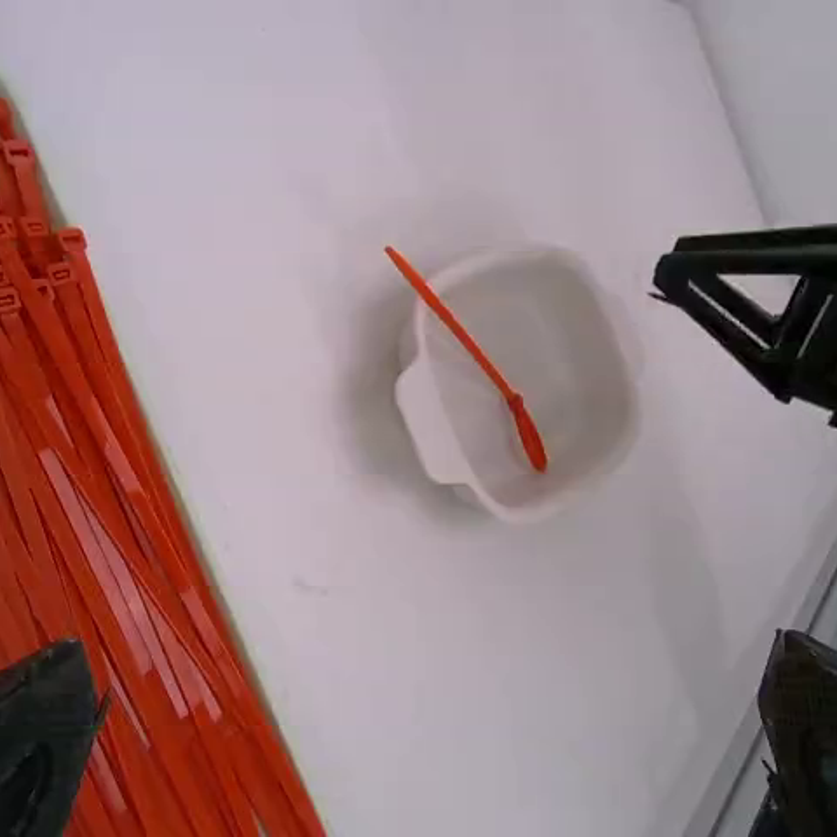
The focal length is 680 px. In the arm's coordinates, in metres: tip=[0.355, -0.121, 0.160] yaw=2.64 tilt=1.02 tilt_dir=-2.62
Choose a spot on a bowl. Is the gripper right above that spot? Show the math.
Bowl: pixel (429, 435)
Spot straight below the gripper: (68, 676)
Offset right in the image ≈ 0.130 m
Offset up in the image ≈ 0.107 m
Image right, in the arm's axes = (cos(yaw), sin(yaw)) = (cos(2.64), sin(2.64)) = (-0.877, 0.481)
Image up, in the arm's axes = (-sin(yaw), cos(yaw)) = (-0.481, -0.877)
Move = offset right × image right + offset up × image up = 0.130 × (-0.877, 0.481) + 0.107 × (-0.481, -0.877) = (-0.165, -0.031) m
Target = tip + move = (0.355, -0.121) + (-0.165, -0.031) = (0.190, -0.152) m
Length of the move = √((-0.165)² + (-0.031)²) = 0.168 m
Lined up (within 0.02 m)? 0.168 ≥ 0.02, so no
